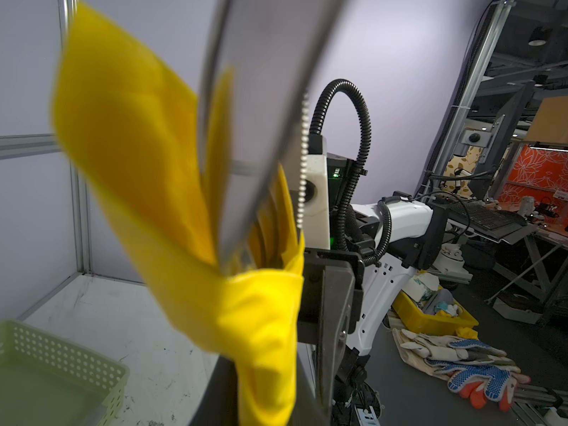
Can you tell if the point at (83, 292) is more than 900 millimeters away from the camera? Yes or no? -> No
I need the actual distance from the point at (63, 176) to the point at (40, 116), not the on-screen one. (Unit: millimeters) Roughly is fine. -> 157
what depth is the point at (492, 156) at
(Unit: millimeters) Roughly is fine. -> 613
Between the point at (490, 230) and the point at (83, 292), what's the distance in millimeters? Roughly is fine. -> 1114
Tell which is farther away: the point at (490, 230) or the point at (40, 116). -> point at (490, 230)
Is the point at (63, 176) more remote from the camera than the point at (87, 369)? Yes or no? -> Yes
